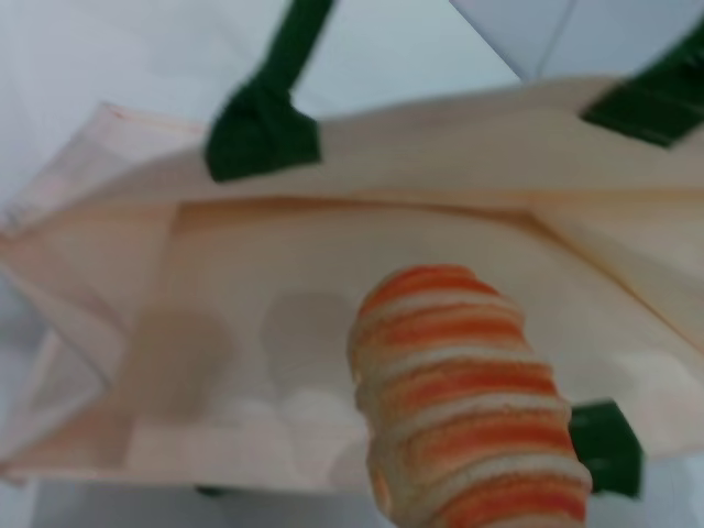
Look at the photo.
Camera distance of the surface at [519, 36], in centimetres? roughly 62.2 centimetres
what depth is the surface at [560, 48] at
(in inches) roughly 23.1 inches
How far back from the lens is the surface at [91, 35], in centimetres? roughly 50.7 centimetres
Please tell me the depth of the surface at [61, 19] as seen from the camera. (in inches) roughly 20.1 inches
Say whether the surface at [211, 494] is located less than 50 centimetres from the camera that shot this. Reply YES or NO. YES
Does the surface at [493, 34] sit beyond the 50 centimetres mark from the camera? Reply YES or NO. YES
